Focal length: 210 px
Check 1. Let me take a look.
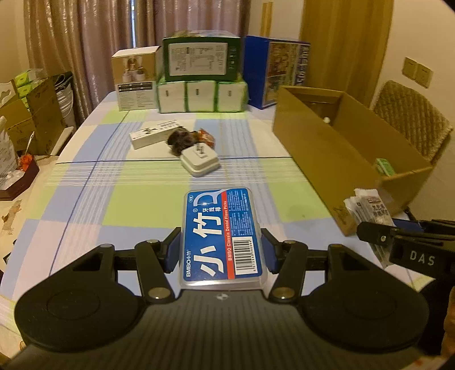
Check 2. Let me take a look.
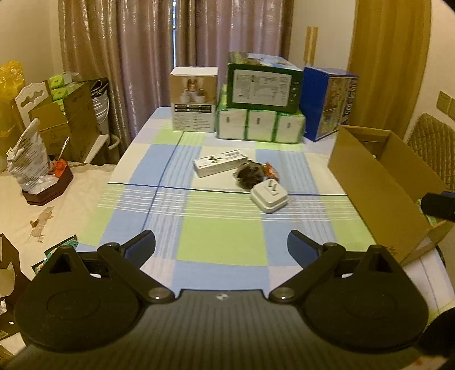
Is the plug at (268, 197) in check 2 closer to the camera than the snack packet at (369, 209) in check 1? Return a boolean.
False
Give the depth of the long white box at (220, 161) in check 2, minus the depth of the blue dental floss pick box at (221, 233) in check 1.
35.3 cm
